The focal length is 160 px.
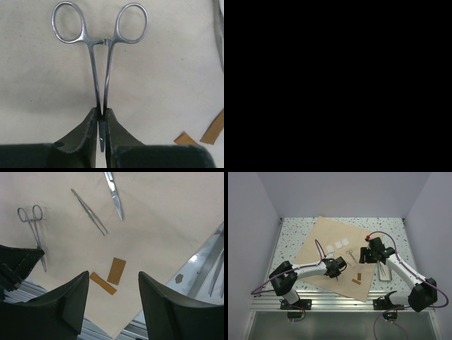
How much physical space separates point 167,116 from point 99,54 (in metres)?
0.11

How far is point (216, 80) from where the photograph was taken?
0.18m

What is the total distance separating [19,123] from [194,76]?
189mm

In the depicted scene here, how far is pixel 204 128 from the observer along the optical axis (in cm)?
21.1

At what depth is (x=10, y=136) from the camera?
0.533ft

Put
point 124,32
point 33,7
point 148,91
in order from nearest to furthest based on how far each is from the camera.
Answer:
point 33,7 → point 124,32 → point 148,91

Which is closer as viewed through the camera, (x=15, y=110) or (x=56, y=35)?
(x=56, y=35)

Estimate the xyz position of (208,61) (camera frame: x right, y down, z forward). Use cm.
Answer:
(10.3, -2.4, 16.9)

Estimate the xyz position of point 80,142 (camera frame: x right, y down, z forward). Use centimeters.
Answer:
(-1.5, 2.8, 7.6)

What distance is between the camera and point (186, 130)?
0.675 ft

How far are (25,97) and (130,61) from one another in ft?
0.34

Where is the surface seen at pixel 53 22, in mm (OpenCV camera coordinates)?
(-46, -49, 126)

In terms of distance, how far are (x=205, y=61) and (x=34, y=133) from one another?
7.75 inches

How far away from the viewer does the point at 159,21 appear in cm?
14.2

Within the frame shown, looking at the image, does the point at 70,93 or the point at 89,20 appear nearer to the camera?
the point at 89,20

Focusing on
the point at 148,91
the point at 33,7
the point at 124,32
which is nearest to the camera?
the point at 33,7

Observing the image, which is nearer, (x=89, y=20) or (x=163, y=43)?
(x=89, y=20)

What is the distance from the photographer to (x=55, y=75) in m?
0.14

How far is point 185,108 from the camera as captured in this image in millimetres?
190

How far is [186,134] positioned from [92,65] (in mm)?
156

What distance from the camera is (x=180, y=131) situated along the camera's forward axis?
0.20 m

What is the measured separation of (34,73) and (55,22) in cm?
4.9

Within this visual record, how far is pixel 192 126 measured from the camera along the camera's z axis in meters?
0.20
